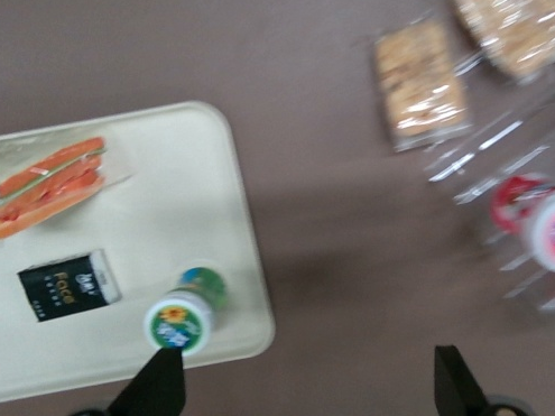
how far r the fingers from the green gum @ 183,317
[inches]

9.6

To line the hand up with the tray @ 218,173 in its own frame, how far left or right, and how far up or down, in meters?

0.110 to the left and 0.047 up

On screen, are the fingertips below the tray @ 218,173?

yes

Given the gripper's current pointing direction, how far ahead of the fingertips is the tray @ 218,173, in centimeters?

27.2

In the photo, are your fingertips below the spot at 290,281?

yes

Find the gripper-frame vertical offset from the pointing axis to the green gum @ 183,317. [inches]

2.7 down

